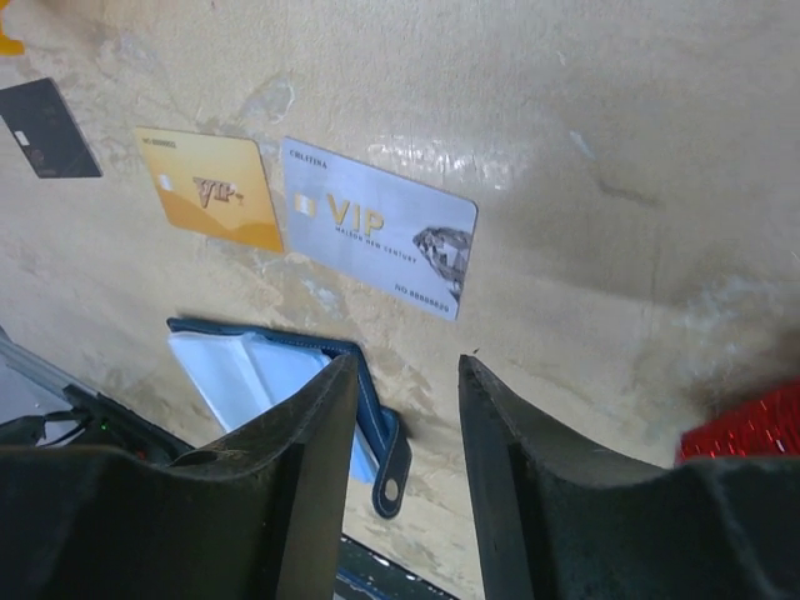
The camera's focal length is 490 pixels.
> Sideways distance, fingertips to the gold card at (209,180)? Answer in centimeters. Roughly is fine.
Maybe 9 centimeters to the left.
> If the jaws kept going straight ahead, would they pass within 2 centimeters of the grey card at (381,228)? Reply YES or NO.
YES.
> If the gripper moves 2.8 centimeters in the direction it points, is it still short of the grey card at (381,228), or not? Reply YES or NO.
YES.
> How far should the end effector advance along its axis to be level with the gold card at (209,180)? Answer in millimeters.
About 111 millimeters along the axis.
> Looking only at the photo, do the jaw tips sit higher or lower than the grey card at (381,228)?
The jaw tips are lower in the photo.
